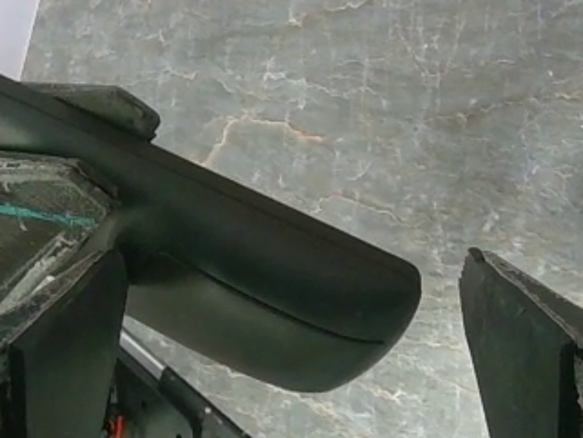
measured depth of the spot at pixel (246, 28): 0.446 meters
farther of the spot at pixel (113, 337) and the spot at pixel (376, 240): the spot at pixel (376, 240)
viewer distance to the spot at pixel (389, 60): 0.375 meters
depth gap the spot at pixel (264, 391) vs the spot at pixel (487, 244): 0.091 meters
the spot at pixel (407, 104) depth: 0.368 meters
